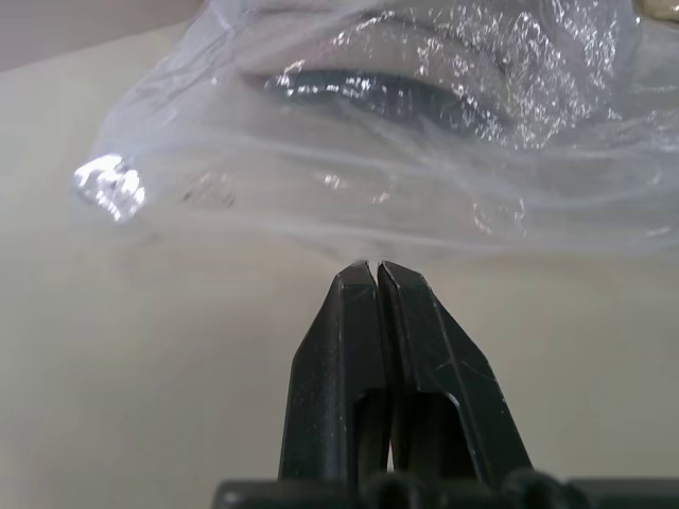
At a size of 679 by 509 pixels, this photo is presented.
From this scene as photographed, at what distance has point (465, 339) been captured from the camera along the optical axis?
0.070 meters

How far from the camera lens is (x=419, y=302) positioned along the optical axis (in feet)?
0.245

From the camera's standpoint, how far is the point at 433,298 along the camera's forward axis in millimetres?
78

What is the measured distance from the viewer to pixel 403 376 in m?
0.061

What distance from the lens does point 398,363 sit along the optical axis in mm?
63

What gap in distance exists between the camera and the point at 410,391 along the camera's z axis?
6.0cm
